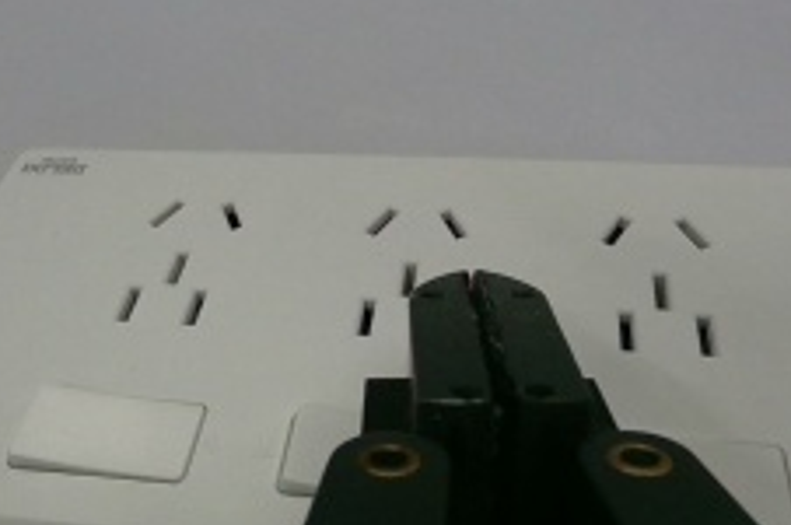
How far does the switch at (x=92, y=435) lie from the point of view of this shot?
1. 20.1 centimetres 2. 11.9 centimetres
2
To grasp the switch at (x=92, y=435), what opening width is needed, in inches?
0.5 inches
